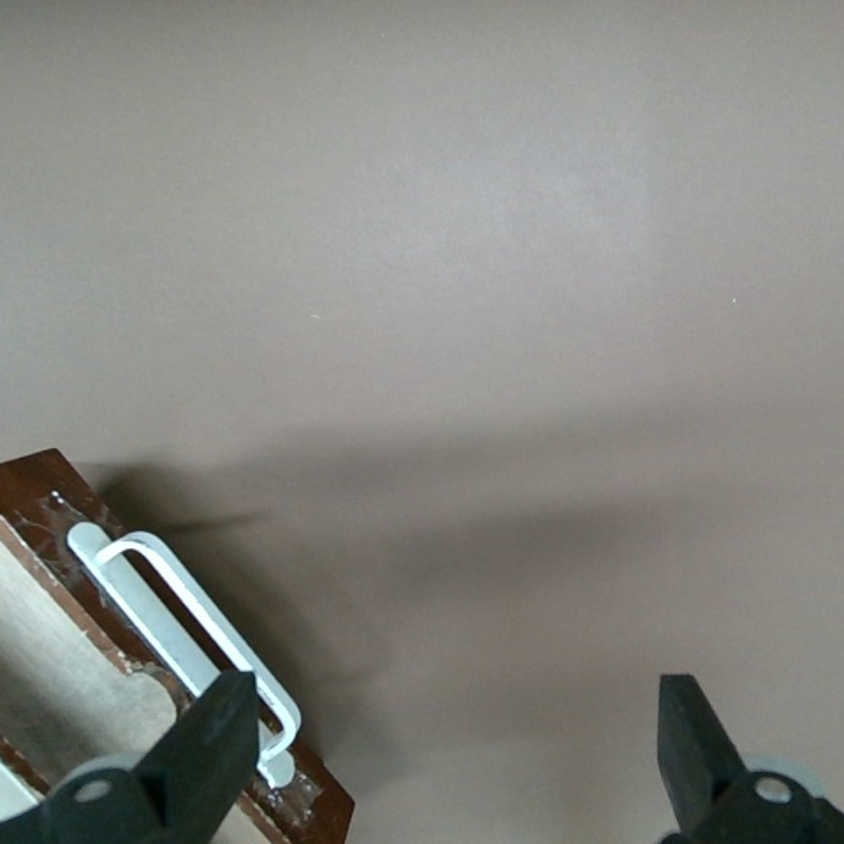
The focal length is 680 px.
Before grasping the drawer @ (x=41, y=512), does the gripper need to go left? Write 1 for yes and 0 for no. -> 1
I need the approach-axis distance from the fingertips to the drawer @ (x=41, y=512). Answer in a sentence. -> The gripper's remaining advance to be level with the drawer @ (x=41, y=512) is 26 cm.
